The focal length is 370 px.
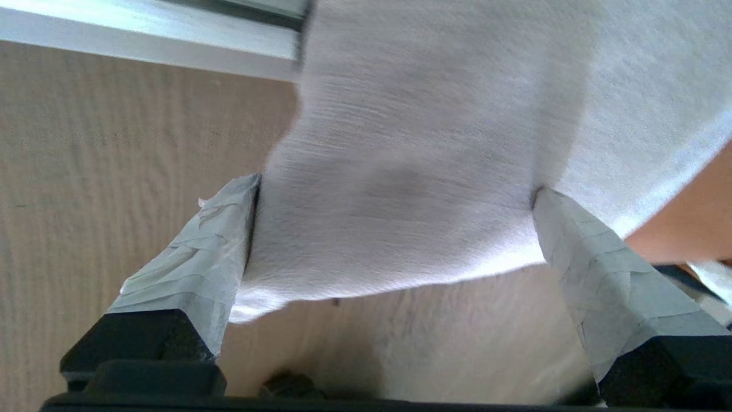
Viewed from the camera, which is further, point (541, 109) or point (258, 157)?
point (258, 157)

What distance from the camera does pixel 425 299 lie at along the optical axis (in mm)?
566

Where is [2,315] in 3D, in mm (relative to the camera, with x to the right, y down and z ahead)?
(-252, 72, 255)

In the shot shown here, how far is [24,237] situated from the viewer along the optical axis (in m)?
0.242

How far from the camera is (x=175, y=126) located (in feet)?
0.870

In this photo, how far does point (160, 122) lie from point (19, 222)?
0.354 ft

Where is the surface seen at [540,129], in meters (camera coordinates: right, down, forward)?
(0.061, -0.028, 0.131)

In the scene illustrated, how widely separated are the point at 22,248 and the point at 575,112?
328 millimetres

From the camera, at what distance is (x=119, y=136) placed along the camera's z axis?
24.9cm

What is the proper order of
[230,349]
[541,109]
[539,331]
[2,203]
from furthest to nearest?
[539,331], [230,349], [2,203], [541,109]

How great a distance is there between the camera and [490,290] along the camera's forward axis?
26.47 inches

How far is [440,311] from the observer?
609 mm

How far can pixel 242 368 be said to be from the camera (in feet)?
1.352

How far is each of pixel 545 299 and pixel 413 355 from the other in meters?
0.388

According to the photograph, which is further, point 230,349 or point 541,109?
point 230,349

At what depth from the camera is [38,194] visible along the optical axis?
0.237 m

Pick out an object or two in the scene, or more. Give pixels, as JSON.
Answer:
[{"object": "cloth", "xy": [400, 171]}]
